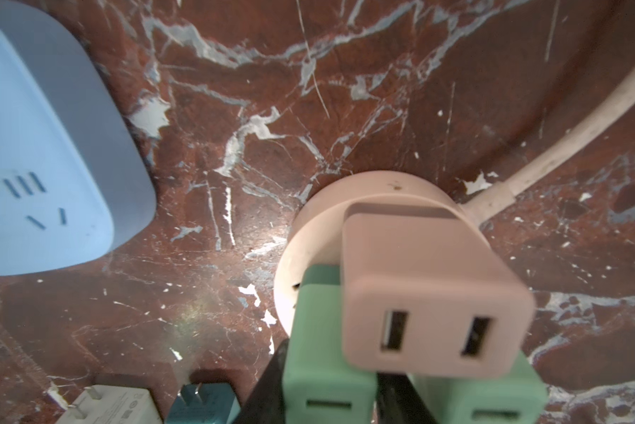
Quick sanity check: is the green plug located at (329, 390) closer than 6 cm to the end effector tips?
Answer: yep
